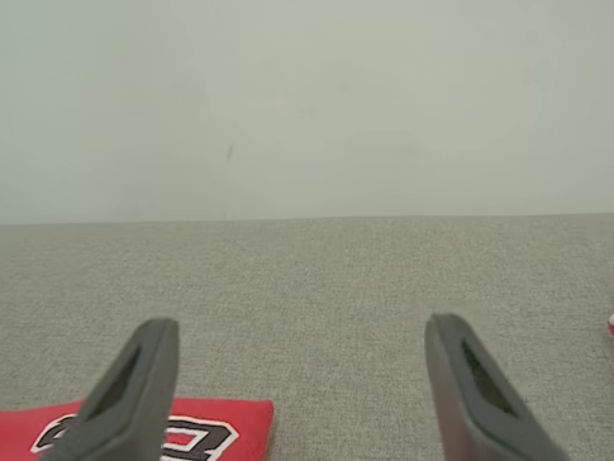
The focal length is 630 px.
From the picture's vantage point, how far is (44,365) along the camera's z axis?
0.311 m

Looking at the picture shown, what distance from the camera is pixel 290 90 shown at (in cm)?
61.5

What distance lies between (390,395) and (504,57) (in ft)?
1.330

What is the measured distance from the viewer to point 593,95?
57.8 cm

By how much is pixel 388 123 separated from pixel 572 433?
1.366ft

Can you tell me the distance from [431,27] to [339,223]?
22.2 centimetres

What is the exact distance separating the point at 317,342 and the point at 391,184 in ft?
1.150

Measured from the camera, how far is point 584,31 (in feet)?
1.838

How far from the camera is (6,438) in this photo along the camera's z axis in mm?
234

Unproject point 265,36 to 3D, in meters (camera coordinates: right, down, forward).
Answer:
(-0.038, -0.175, 0.598)

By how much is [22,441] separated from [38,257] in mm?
223

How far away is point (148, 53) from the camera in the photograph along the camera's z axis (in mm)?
619

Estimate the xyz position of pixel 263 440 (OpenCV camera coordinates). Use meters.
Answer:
(-0.017, 0.082, 0.236)

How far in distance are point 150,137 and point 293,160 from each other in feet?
0.481

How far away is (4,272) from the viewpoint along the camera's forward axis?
412 millimetres

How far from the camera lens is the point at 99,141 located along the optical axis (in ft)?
2.164

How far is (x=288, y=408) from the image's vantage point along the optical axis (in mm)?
268

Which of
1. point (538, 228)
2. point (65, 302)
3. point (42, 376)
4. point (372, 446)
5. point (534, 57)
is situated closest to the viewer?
point (372, 446)

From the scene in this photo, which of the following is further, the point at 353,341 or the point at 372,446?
the point at 353,341

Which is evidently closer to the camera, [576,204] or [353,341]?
[353,341]

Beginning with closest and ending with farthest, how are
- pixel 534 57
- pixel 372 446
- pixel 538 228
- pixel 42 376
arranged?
pixel 372 446 < pixel 42 376 < pixel 538 228 < pixel 534 57

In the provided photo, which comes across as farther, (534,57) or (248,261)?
(534,57)

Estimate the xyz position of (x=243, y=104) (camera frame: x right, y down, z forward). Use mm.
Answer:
(-61, -120, 626)
